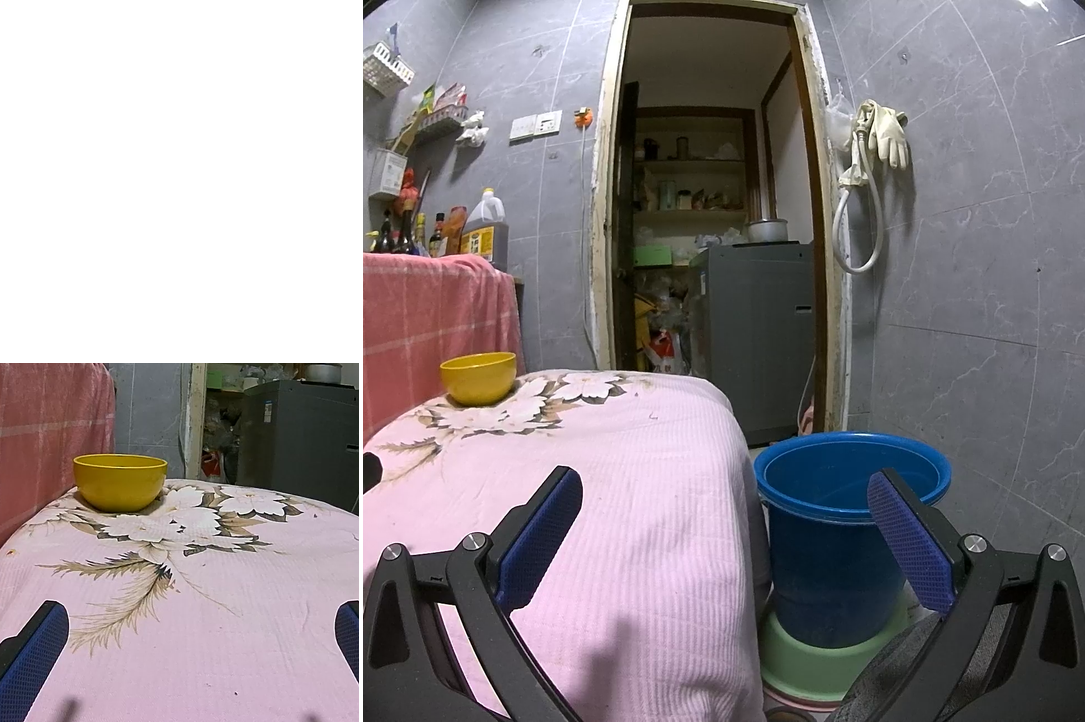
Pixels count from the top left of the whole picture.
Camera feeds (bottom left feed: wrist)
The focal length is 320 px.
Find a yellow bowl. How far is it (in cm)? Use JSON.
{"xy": [120, 481], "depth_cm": 40.1}
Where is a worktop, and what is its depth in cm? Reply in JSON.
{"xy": [223, 682], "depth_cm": 14.5}
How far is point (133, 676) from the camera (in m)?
0.144
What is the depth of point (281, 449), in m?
1.272
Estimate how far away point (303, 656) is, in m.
0.166
